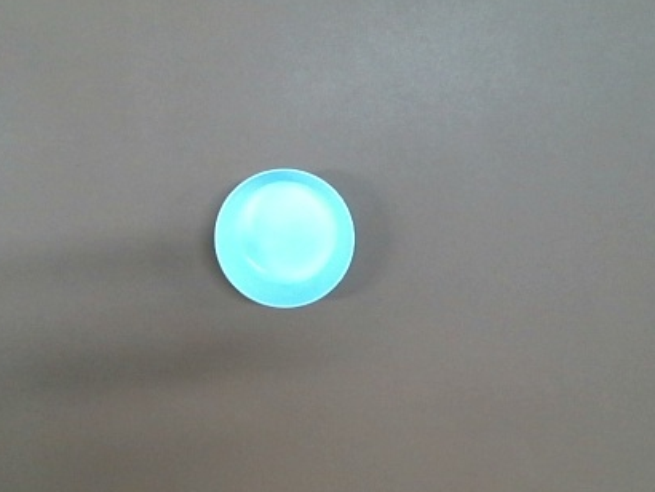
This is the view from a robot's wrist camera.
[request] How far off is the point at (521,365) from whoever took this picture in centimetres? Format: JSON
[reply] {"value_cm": 60.5}
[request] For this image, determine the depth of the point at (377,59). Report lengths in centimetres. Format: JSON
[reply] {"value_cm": 55.5}
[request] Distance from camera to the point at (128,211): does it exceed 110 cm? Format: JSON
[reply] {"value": false}
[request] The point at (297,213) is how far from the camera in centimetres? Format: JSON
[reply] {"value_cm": 57.5}
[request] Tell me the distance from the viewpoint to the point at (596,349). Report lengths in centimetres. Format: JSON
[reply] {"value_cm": 60.4}
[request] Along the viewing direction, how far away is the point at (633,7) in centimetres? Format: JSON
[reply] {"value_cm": 55.5}
